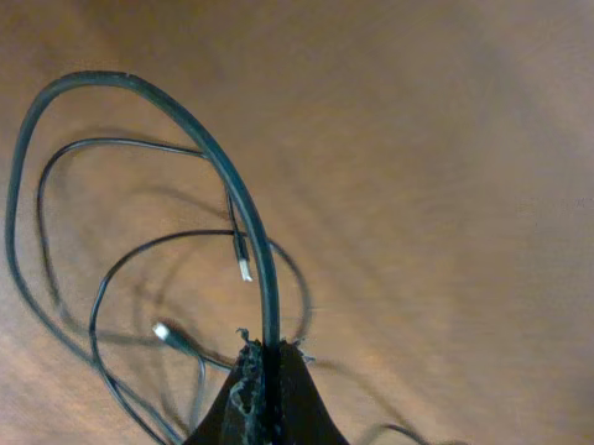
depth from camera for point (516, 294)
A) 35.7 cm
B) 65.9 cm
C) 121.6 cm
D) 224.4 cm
A
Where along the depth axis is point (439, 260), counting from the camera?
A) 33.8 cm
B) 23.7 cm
A
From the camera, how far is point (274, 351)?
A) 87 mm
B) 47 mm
A
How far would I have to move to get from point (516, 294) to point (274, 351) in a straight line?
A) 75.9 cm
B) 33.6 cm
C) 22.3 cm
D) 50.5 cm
B
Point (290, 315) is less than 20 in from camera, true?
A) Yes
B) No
A
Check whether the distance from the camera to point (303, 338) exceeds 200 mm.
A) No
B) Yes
B
